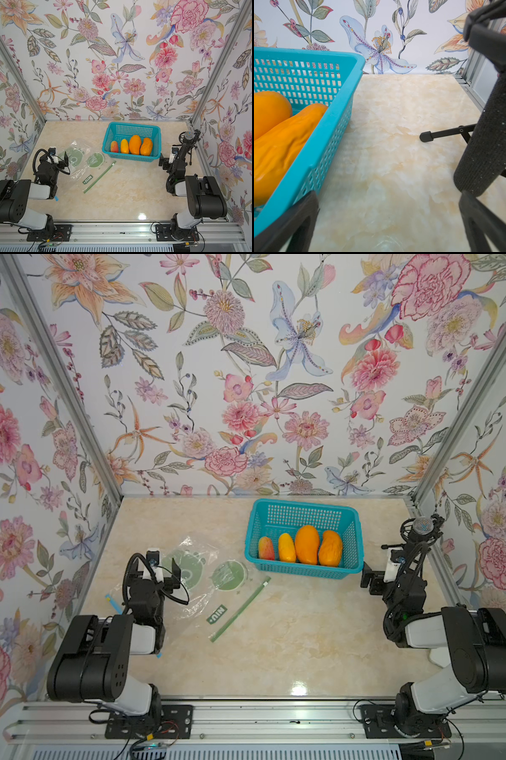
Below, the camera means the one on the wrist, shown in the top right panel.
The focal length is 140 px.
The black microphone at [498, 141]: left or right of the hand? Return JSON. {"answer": "right"}
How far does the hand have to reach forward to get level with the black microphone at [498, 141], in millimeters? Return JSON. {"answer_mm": 46}
